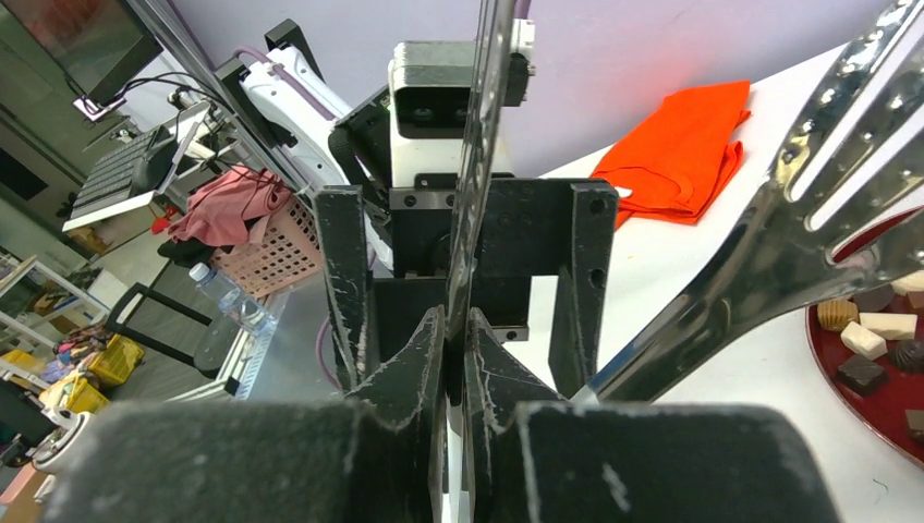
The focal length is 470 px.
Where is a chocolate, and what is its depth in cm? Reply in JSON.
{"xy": [861, 373], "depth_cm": 37.9}
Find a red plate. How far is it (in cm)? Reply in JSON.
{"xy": [896, 397], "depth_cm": 37.0}
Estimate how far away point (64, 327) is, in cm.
367.6
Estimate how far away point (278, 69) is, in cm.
42.6
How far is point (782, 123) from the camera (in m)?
0.643
